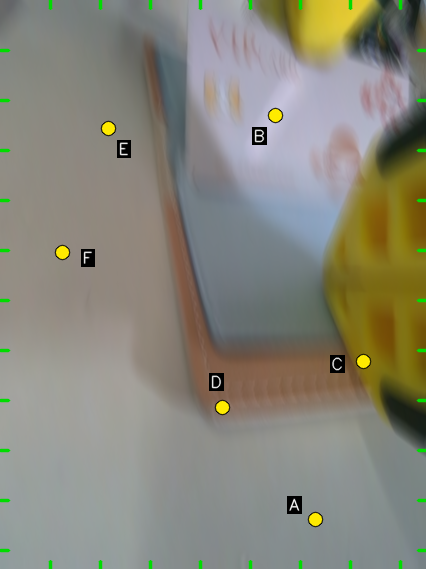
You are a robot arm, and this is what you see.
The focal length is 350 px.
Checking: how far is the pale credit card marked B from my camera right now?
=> ~11.1cm
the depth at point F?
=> ~7.6cm
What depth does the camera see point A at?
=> ~6.1cm
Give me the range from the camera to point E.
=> ~11.0cm
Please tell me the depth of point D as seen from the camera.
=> ~6.4cm
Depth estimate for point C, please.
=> ~7.0cm
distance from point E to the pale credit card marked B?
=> ~5.3cm
